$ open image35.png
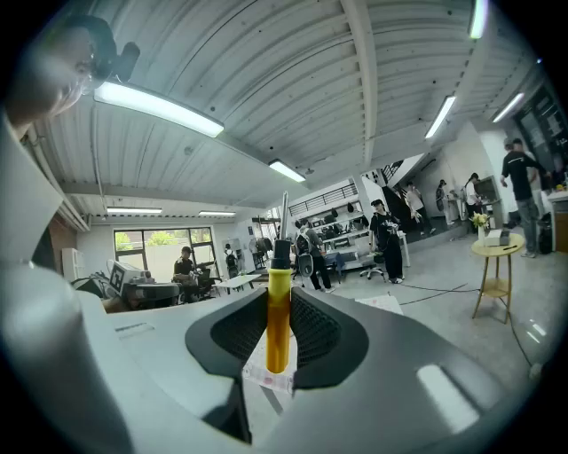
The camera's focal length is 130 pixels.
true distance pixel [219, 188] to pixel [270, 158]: 1.47 m
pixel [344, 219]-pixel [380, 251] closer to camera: Pixel [380, 251]
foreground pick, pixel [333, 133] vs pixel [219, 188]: Pixel [333, 133]
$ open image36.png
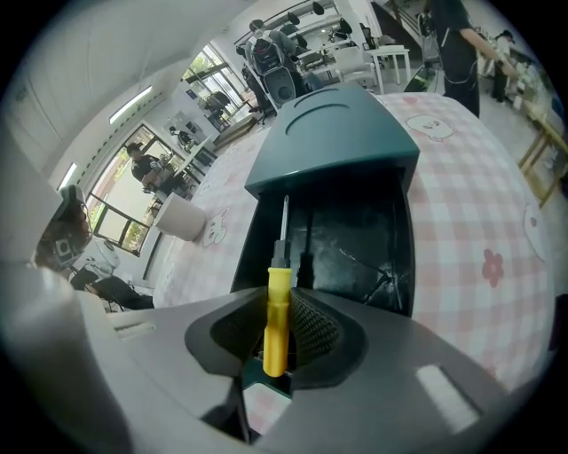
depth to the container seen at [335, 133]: 0.10 m
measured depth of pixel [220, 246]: 0.22 m
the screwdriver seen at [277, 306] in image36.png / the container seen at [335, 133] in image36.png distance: 0.16 m
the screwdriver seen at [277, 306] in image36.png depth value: 0.10 m
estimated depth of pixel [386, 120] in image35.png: 1.63 m
